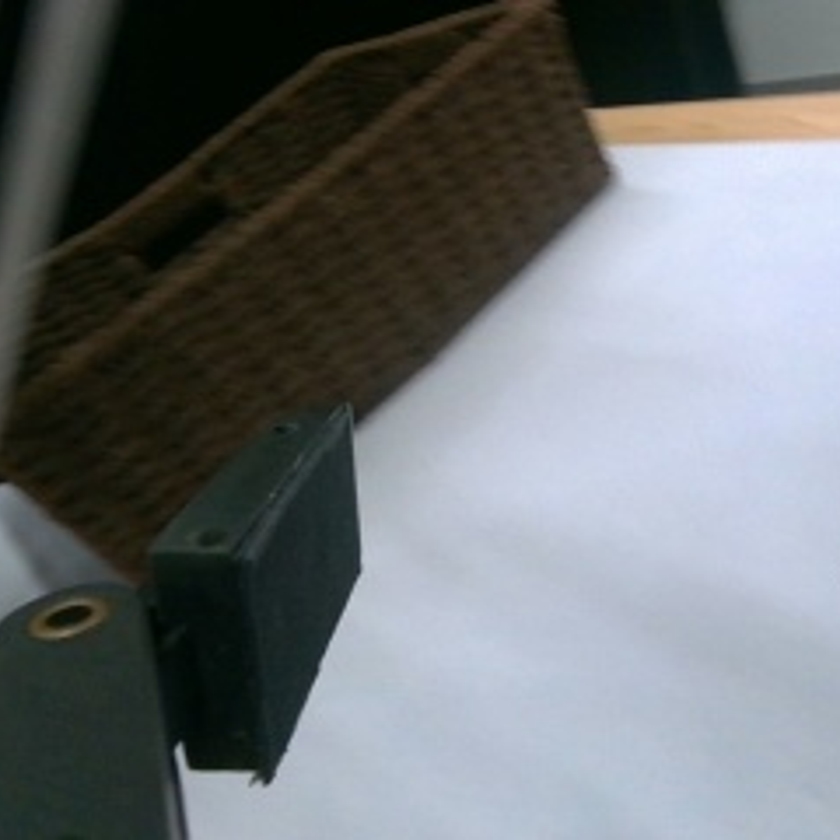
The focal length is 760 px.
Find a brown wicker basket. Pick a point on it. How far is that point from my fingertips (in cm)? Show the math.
Where the fingertips would meet: at (594, 463), depth ~ 11.2 cm
Brown wicker basket: at (264, 292), depth ~ 36.7 cm
Forward = object depth - fingertip depth = 36.7 - 11.2 = 25.5 cm
Right of the fingertips ~ -13.9 cm
Down from the fingertips ~ -6.8 cm
Distance = sqrt(forward**2 + right**2 + down**2) = sqrt(25.5**2 + (-13.9)**2 + (-6.8)**2) = 29.8 cm
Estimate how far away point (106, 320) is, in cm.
55.0
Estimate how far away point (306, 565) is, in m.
0.086
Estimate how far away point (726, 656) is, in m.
0.240
